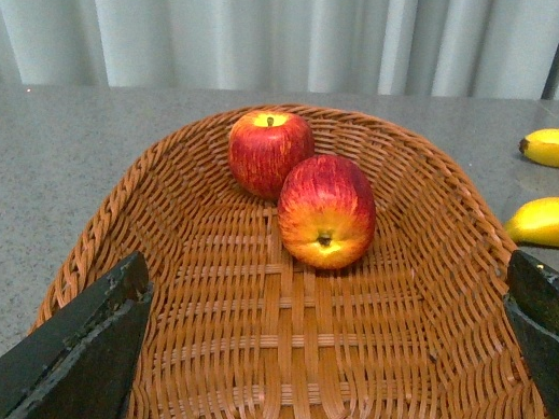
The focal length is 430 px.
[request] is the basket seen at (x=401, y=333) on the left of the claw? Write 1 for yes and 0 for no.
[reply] 0
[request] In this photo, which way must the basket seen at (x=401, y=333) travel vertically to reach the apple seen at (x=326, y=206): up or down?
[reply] Up
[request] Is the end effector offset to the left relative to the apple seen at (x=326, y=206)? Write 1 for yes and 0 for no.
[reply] 1
